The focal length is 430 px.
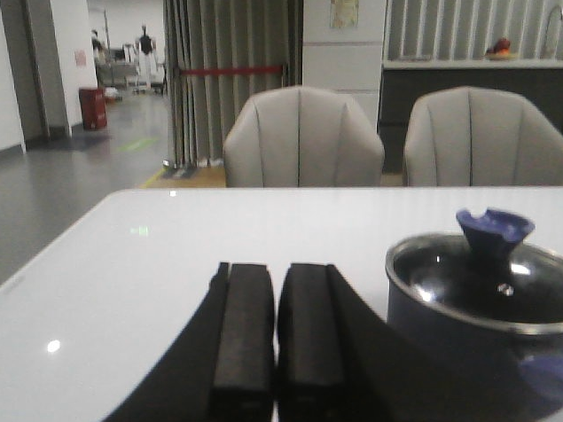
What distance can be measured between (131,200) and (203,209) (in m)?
0.156

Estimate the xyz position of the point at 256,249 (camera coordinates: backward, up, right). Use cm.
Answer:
(-64.4, -5.7, -3.7)

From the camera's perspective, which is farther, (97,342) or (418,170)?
(418,170)

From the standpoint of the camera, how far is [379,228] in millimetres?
720

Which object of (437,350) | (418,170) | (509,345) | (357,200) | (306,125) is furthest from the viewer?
(306,125)

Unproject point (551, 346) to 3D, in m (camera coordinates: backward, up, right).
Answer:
(-0.309, -0.094, 0.188)

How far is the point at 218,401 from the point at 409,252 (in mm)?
382

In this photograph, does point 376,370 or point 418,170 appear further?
point 418,170

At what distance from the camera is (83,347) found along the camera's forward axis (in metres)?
0.435

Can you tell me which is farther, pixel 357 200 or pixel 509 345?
pixel 357 200

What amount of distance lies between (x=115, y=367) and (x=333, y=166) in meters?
1.048

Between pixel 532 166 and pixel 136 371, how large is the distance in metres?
1.266

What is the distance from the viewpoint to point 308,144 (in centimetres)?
138.7

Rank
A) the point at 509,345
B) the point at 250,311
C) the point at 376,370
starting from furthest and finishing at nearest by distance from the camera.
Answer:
the point at 509,345 → the point at 250,311 → the point at 376,370

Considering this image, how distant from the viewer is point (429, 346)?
1.148 feet

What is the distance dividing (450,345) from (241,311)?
0.946 feet

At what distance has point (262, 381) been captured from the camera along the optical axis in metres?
0.075

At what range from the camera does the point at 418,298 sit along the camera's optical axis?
34.6 centimetres

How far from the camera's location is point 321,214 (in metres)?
0.782

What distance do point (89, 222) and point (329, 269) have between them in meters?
0.721

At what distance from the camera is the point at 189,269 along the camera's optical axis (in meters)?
0.584

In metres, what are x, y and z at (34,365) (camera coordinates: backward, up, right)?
(-0.410, -0.142, -0.228)

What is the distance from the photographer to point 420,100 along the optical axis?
1353 mm
